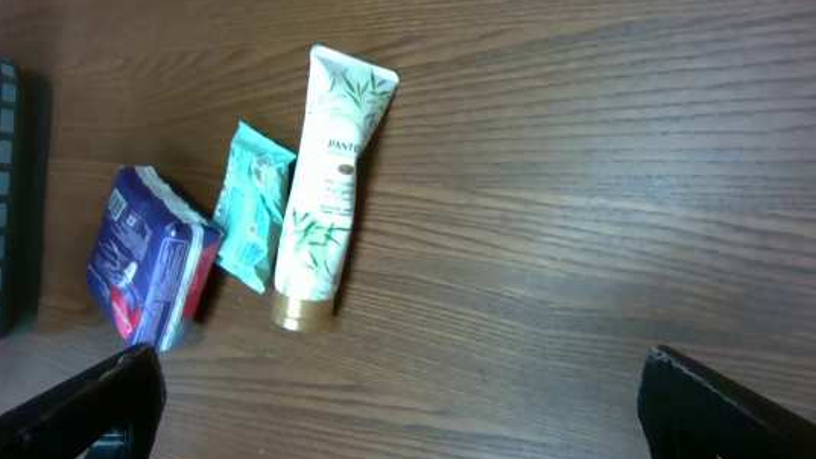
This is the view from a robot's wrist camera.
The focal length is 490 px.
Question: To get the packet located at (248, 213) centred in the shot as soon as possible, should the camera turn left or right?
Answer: left

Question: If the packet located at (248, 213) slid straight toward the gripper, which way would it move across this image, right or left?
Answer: right

